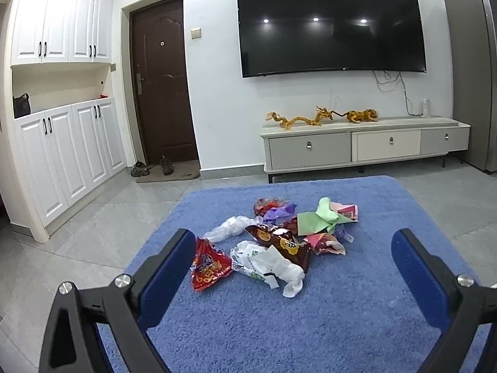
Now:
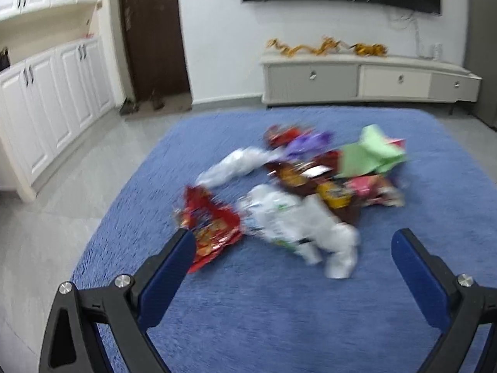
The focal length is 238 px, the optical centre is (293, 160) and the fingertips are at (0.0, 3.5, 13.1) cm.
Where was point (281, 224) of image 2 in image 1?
[254, 263]
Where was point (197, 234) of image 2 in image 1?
[202, 270]
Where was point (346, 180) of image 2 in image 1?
[301, 237]
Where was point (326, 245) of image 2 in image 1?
[283, 277]
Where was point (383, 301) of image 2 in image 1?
[322, 314]
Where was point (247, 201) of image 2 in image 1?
[235, 250]
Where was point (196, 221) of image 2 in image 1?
[202, 260]
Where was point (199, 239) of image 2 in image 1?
[203, 273]
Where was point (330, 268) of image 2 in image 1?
[286, 291]
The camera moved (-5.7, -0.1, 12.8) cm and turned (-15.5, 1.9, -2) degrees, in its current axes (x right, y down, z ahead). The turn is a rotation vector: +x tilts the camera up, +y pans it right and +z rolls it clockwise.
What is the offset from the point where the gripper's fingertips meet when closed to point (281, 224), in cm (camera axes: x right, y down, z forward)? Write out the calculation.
Same point in image 1: (254, 263)
Lens distortion: too large to triangulate
Depth by eye ~ 20.4 cm
Right of the camera = (x - centre x) * depth / focal length = (281 - 293) * 20.4 / 238 = -1.0 cm
Down from the camera = (y - centre y) * depth / focal length = (224 - 160) * 20.4 / 238 = 5.5 cm
From the fingertips = (right, down, depth) - fingertips = (-1.0, 5.5, 20.4) - (0.0, 3.5, 13.1) = (-1.0, 2.0, 7.3) cm
Is that point where the fingertips would close? no
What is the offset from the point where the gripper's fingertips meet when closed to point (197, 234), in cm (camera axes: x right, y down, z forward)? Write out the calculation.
Same point in image 1: (202, 270)
Lens distortion: too large to triangulate
Depth by eye ~ 20.8 cm
Right of the camera ~ -9.3 cm
Down from the camera ~ 7.1 cm
From the fingertips = (right, down, depth) - fingertips = (-9.3, 7.1, 20.8) - (0.0, 3.5, 13.1) = (-9.3, 3.6, 7.7) cm
Is that point where the fingertips would close? no
